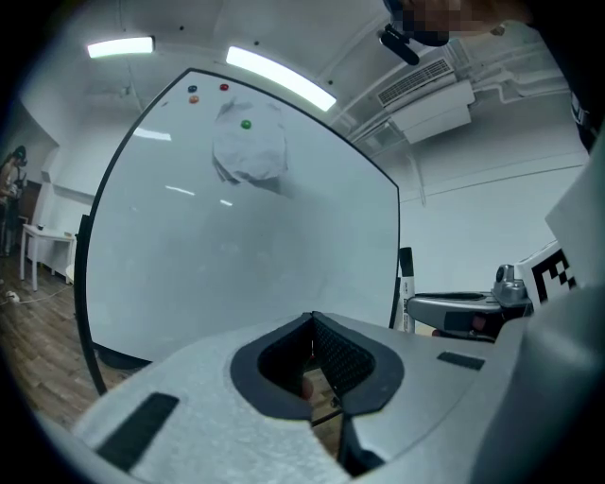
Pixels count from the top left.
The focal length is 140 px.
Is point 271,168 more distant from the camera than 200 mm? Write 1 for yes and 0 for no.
1
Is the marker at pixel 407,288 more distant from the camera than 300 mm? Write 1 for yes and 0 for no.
0
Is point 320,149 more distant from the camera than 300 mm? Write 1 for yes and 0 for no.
1
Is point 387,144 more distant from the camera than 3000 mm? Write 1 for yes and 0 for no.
0
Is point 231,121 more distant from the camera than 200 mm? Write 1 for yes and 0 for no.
1
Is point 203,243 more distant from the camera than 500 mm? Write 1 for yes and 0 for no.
0
